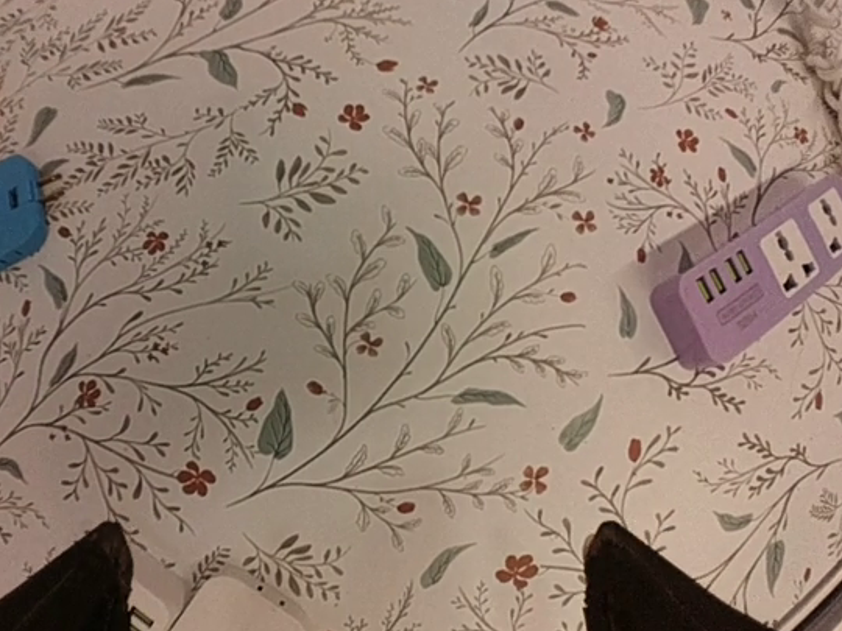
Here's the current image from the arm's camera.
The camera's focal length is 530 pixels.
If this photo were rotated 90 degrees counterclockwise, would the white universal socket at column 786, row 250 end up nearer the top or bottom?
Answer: top
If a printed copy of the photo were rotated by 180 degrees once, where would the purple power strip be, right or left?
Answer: left
